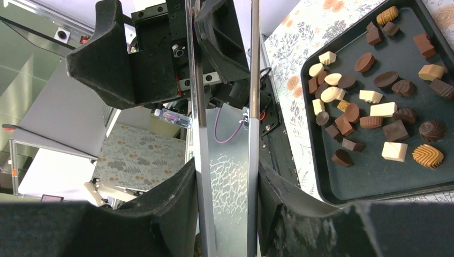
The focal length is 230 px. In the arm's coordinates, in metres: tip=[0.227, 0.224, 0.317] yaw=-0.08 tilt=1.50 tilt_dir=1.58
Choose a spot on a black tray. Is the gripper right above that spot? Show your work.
Black tray: at (379, 179)
Spot straight below the gripper: (425, 219)
Gap right in the picture ≈ -0.035 m
Gap up in the picture ≈ 0.067 m
Picture right, in the arm's axes = (cos(yaw), sin(yaw)) = (cos(-0.08), sin(-0.08)) = (0.997, -0.080)
Picture up, in the arm's axes = (-sin(yaw), cos(yaw)) = (0.080, 0.997)
Move = gap right * picture right + gap up * picture up = -0.035 * (0.997, -0.080) + 0.067 * (0.080, 0.997) = (-0.030, 0.070) m
Target = tip + move = (0.227, 0.224) + (-0.030, 0.070) = (0.197, 0.294) m
Distance to move = sqrt((-0.030)^2 + 0.070^2) = 0.076 m
Lined up (within 0.02 m)? 0.076 >= 0.02, so no
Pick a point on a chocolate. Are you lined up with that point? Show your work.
Chocolate: at (432, 128)
Spot straight below the gripper: (425, 219)
Gap right in the picture ≈ 0.057 m
Gap up in the picture ≈ 0.104 m
Picture right, in the arm's axes = (cos(yaw), sin(yaw)) = (cos(-0.08), sin(-0.08)) = (0.997, -0.080)
Picture up, in the arm's axes = (-sin(yaw), cos(yaw)) = (0.080, 0.997)
Move = gap right * picture right + gap up * picture up = 0.057 * (0.997, -0.080) + 0.104 * (0.080, 0.997) = (0.065, 0.099) m
Target = tip + move = (0.227, 0.224) + (0.065, 0.099) = (0.292, 0.323) m
Distance to move = sqrt(0.065^2 + 0.099^2) = 0.118 m
Lined up (within 0.02 m)? 0.118 >= 0.02, so no
